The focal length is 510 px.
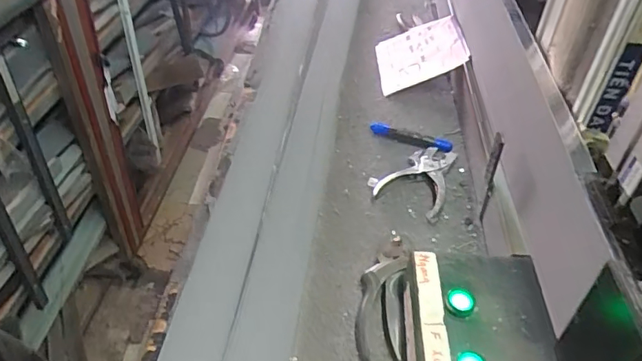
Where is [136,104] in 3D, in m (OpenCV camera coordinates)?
(-0.517, -0.214, 1.419)

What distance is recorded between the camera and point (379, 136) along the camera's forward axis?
81.9 centimetres

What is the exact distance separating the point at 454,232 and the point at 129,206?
1026 millimetres

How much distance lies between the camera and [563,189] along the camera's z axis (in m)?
0.56

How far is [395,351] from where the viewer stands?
54.5cm

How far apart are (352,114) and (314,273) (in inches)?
12.65

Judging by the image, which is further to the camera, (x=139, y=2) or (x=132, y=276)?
(x=132, y=276)

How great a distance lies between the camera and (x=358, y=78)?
0.94 metres

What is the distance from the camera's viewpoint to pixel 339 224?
0.69 m

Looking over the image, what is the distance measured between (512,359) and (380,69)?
614 millimetres

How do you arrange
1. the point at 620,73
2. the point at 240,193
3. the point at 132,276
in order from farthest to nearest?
the point at 132,276, the point at 240,193, the point at 620,73

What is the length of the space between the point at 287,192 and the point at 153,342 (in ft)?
1.27

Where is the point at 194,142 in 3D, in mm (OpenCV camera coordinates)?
(-481, -143, 1926)

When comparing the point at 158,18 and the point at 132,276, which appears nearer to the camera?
the point at 158,18

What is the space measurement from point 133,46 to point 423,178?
0.88m

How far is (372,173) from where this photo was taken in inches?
30.17

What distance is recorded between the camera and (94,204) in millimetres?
1340

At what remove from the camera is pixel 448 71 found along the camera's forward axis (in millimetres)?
889

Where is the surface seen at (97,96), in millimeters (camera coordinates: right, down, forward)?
(-513, -194, 1162)

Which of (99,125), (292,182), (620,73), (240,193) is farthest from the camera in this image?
(99,125)

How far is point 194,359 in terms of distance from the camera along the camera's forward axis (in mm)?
1059

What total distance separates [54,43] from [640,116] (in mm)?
1018
